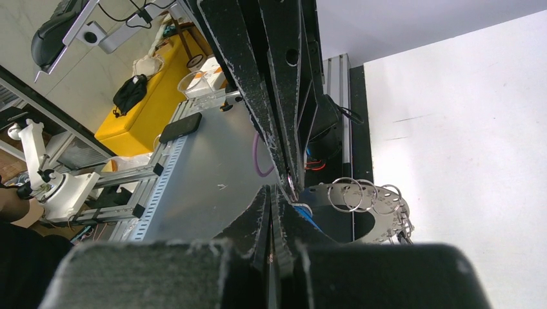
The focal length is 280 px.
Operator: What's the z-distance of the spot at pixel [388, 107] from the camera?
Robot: 53.6cm.
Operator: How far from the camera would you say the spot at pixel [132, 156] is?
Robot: 240.4cm.
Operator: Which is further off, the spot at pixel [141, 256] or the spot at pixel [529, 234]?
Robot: The spot at pixel [529, 234].
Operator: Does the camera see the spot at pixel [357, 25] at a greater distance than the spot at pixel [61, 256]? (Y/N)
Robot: N.
